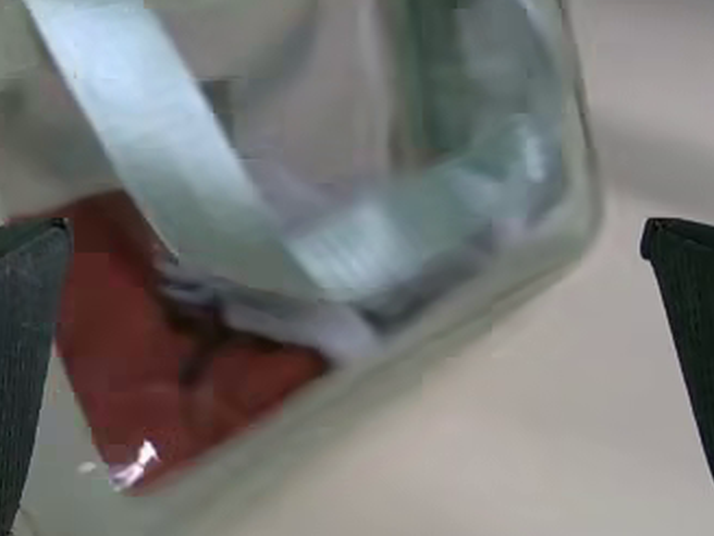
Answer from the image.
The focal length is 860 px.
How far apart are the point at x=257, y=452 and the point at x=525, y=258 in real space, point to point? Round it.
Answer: 0.12 metres
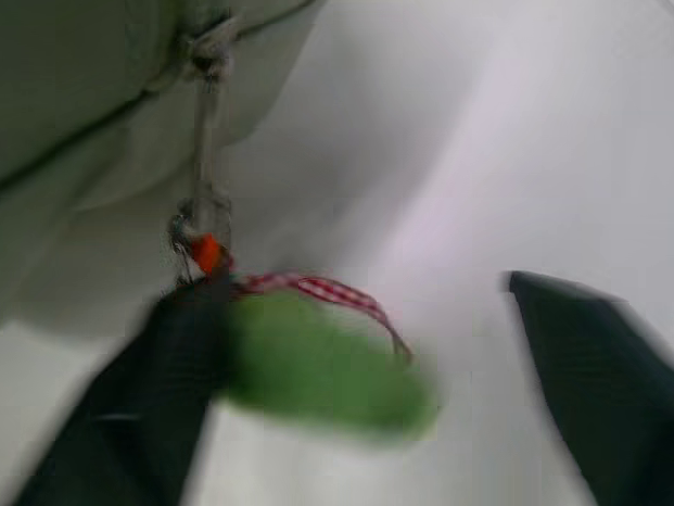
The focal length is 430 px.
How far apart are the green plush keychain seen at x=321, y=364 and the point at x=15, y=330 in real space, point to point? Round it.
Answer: 0.08 metres
